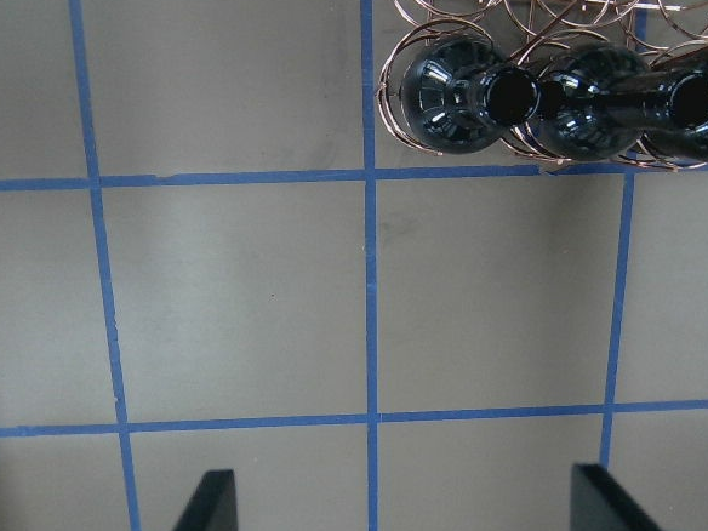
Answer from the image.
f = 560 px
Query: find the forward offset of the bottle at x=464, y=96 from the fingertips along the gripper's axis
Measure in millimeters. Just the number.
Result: 159
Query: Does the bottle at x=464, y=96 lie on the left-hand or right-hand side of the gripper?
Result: right
